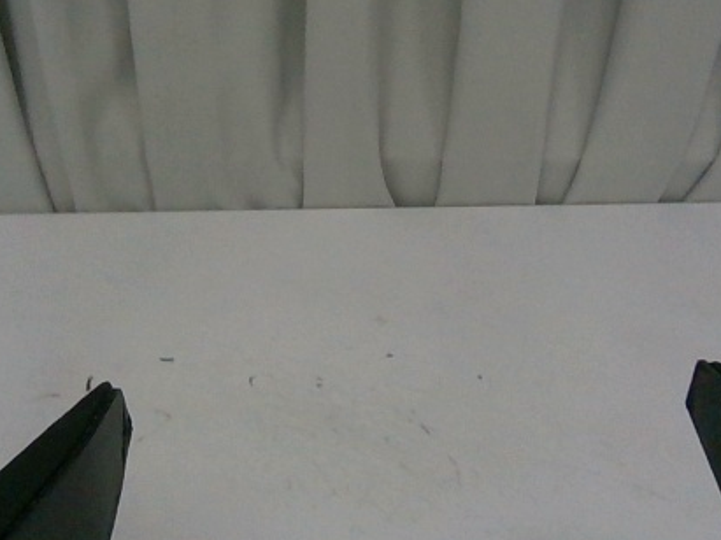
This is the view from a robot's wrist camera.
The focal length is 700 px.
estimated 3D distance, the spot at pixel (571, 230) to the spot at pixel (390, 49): 23.9 centimeters
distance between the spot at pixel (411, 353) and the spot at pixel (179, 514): 19.7 centimeters
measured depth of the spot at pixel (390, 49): 53.2 centimeters
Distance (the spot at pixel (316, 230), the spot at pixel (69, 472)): 55.0 centimeters
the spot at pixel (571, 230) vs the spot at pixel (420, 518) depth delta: 25.1 centimeters
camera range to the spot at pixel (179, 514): 38.3 centimeters
